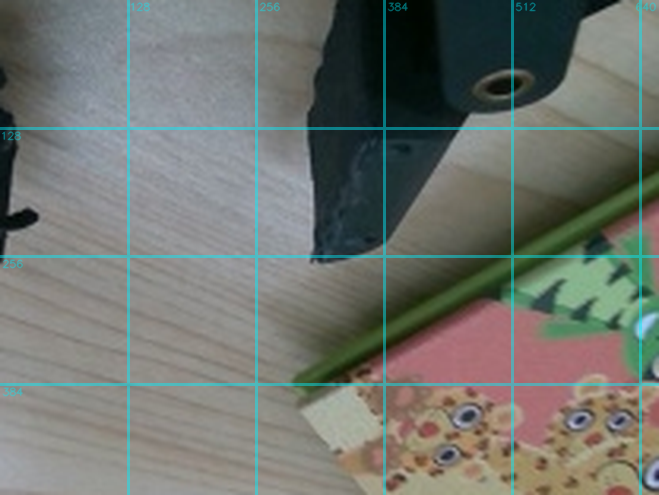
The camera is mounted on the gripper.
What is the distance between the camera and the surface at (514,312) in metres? 0.113 metres
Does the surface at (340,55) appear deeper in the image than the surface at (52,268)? no
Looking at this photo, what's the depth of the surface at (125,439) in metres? 0.137 metres
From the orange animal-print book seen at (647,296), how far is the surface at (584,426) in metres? 0.027 metres
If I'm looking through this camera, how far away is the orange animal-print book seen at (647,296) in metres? 0.116 metres
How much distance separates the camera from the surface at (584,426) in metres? 0.128 metres
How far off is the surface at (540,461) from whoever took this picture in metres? 0.130 metres
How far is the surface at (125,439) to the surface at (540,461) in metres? 0.079 metres
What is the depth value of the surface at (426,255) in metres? 0.131 metres
